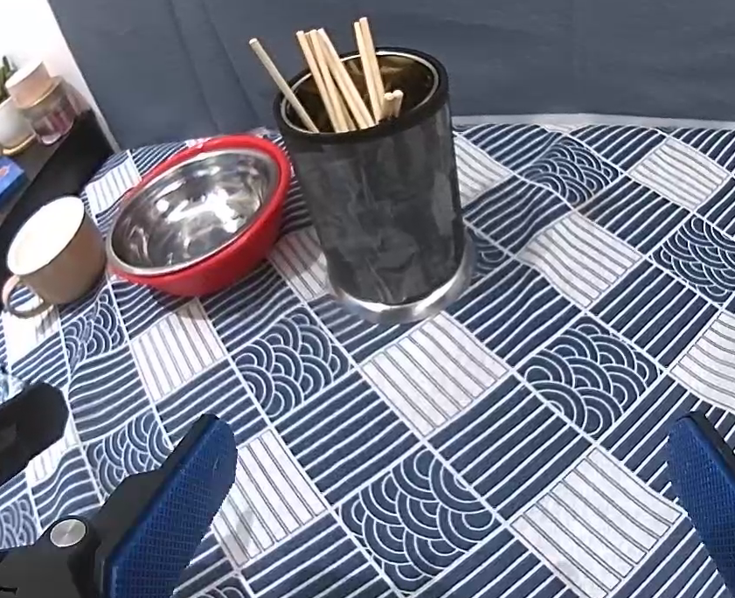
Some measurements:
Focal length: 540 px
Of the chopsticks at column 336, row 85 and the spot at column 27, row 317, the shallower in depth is the chopsticks at column 336, row 85.
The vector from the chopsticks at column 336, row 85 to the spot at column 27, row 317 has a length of 38 cm.
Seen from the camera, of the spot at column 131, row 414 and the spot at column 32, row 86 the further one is the spot at column 32, row 86.
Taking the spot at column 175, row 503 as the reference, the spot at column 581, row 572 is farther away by 16 cm.
